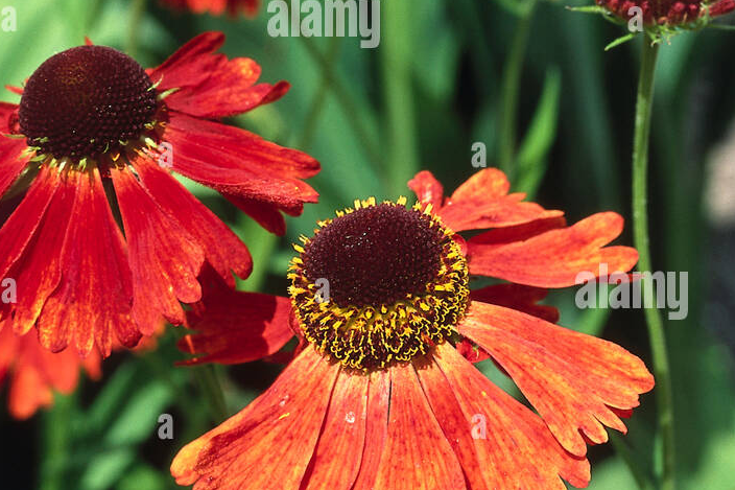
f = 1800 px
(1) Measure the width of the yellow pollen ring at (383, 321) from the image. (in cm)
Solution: 2.1
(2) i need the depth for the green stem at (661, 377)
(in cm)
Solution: 22.3
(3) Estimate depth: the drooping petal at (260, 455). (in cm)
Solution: 20.9
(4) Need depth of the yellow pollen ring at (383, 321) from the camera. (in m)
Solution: 0.217
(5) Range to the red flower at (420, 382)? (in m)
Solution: 0.218
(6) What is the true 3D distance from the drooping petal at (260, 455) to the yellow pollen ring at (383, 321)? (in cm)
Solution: 2.2
